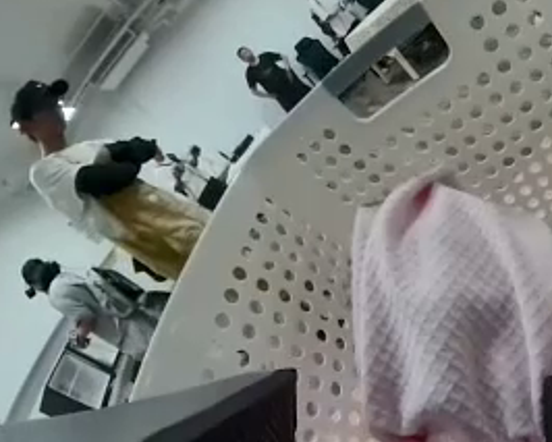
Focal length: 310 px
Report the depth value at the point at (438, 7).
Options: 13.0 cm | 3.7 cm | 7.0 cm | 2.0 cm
13.0 cm
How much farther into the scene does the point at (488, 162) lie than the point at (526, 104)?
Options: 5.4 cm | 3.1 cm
3.1 cm
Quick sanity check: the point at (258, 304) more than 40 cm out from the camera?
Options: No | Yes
No
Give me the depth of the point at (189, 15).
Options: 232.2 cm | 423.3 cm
423.3 cm
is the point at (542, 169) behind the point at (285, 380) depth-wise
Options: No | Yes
Yes
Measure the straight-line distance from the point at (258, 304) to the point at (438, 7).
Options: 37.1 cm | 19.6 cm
19.6 cm
